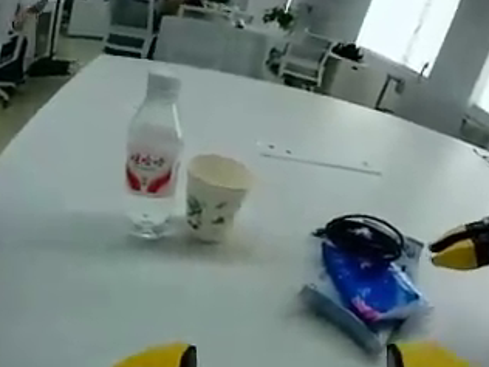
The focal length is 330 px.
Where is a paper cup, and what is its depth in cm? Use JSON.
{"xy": [209, 219], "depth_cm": 33.8}
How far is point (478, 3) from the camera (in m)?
2.381
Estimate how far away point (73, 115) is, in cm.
49.4
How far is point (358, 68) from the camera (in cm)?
329.4
